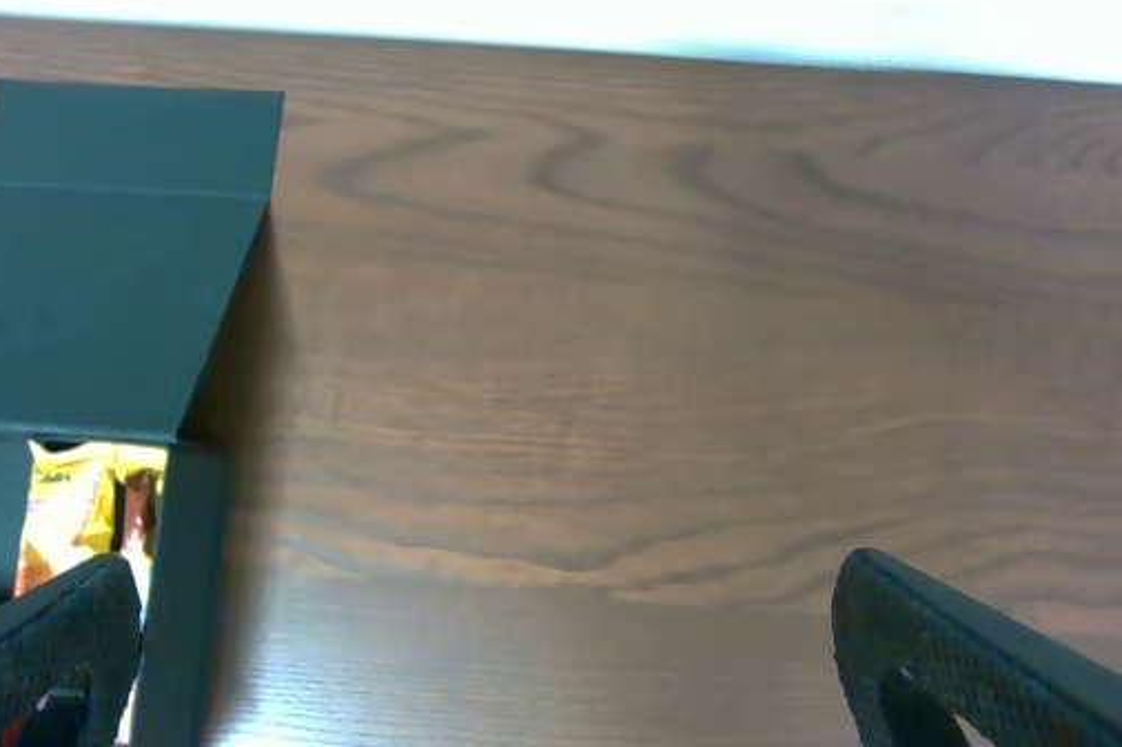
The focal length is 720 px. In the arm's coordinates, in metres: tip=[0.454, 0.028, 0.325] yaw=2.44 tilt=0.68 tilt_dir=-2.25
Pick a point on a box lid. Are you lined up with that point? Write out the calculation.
Box lid: at (36, 329)
Where the gripper would land if lowered straight down: (486, 549)
Offset right in the image ≈ -0.246 m
Offset up in the image ≈ 0.114 m
Image right, in the arm's axes = (cos(yaw), sin(yaw)) = (cos(2.44), sin(2.44)) = (-0.764, 0.645)
Image up, in the arm's axes = (-sin(yaw), cos(yaw)) = (-0.645, -0.764)
Move = offset right × image right + offset up × image up = -0.246 × (-0.764, 0.645) + 0.114 × (-0.645, -0.764) = (0.114, -0.246) m
Goal = tip + move = (0.454, 0.028) + (0.114, -0.246) = (0.568, -0.218) m
Distance to move = √(0.114² + (-0.246)²) = 0.271 m
Lined up (within 0.02 m)? 0.271 ≥ 0.02, so no
